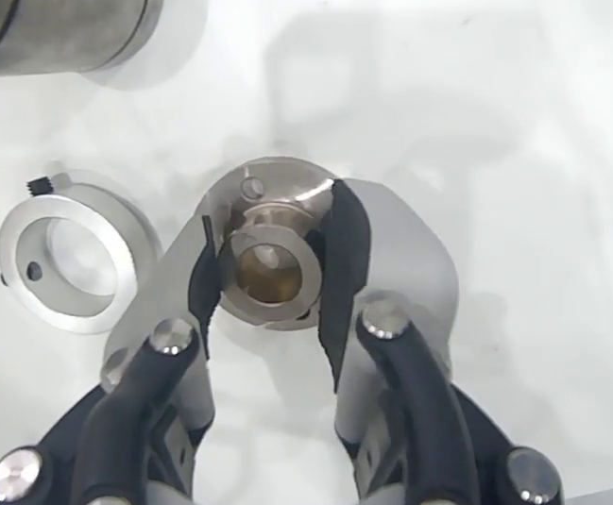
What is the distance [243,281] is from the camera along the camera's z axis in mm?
117

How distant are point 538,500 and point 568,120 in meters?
0.096

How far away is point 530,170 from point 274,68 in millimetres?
78

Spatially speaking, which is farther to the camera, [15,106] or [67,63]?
[15,106]

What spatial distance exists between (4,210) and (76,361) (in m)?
0.064

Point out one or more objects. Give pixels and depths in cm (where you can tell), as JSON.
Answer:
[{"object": "table", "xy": [457, 25], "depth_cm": 11.3}, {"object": "small flanged metal bushing", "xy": [281, 192], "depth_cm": 12.4}, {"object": "ring", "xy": [75, 311]}]

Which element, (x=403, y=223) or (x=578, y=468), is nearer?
(x=403, y=223)

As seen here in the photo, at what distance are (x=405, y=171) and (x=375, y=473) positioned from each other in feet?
0.266

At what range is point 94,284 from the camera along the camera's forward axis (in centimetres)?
16.1

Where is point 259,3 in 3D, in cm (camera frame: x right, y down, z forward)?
(-1.4, -6.7, 11.6)

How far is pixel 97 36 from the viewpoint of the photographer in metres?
0.101

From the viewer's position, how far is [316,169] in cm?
12.8

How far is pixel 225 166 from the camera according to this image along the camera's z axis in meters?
0.136

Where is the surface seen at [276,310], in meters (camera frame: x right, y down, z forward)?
(-0.009, 0.015, 0.120)

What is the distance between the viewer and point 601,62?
0.112 meters

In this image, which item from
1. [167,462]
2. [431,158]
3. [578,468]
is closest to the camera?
[167,462]

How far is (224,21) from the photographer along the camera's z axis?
0.119 m

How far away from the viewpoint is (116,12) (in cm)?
10.1
